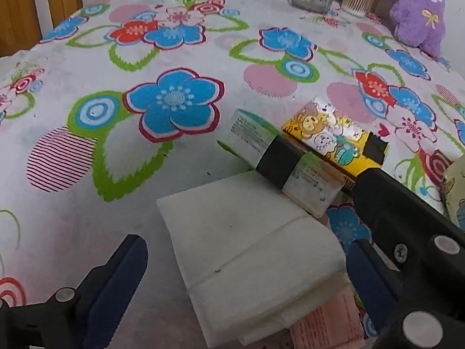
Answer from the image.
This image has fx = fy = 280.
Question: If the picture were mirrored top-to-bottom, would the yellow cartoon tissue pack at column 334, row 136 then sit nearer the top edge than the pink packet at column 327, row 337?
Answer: no

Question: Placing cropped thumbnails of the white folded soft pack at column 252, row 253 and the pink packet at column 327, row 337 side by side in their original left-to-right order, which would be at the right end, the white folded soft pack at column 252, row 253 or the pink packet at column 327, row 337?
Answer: the pink packet

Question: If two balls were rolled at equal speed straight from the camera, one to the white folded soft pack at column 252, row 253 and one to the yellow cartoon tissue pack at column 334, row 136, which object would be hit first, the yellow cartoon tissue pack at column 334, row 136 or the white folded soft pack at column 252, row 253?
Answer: the white folded soft pack

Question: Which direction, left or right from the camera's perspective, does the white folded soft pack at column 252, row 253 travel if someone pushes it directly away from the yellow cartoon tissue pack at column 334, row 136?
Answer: left

